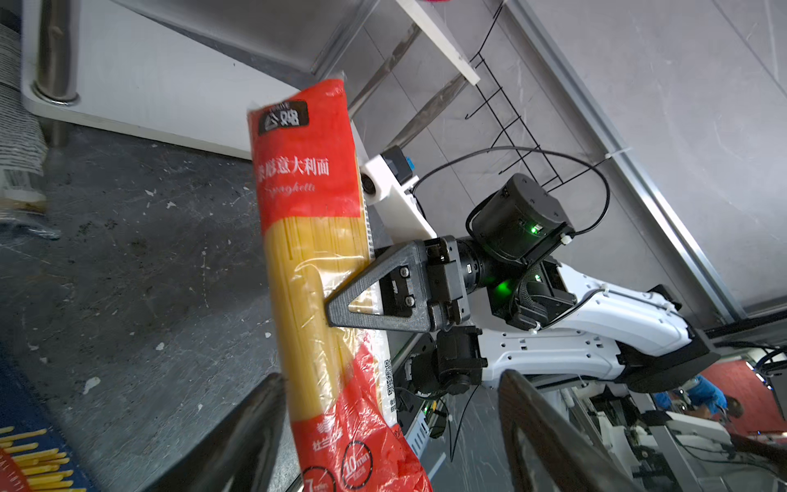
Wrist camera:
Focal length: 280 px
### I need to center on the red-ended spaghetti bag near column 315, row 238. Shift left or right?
left

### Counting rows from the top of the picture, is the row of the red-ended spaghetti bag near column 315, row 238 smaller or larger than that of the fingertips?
smaller

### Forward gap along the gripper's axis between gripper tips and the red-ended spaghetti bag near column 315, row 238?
3.8 inches

